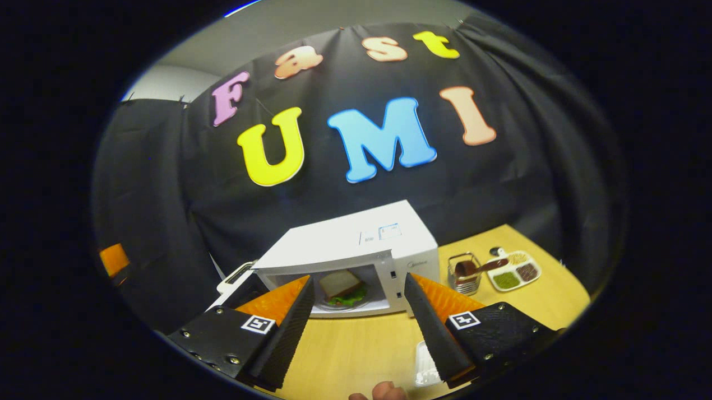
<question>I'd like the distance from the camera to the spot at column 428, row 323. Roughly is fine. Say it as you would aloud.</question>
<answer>Eight centimetres</answer>
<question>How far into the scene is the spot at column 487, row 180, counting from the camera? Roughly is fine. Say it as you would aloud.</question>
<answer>Fifty-eight centimetres</answer>
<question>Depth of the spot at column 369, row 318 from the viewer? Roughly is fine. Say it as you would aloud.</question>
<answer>Thirty-eight centimetres</answer>
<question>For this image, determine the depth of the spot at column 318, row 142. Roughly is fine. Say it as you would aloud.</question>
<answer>Sixty-four centimetres</answer>
